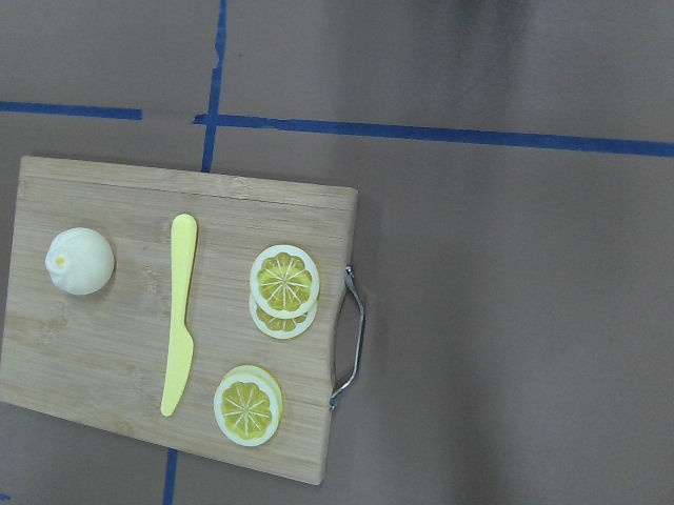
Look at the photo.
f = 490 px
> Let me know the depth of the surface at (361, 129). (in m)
0.396 meters, roughly.
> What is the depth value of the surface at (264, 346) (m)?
That's 0.400 meters.
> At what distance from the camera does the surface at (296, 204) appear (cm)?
Depth: 39.3 centimeters.
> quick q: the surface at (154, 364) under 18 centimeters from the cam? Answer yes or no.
No
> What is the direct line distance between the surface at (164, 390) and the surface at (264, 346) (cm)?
It's about 10.2 centimeters.
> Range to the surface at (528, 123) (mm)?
It's 365 millimeters away.
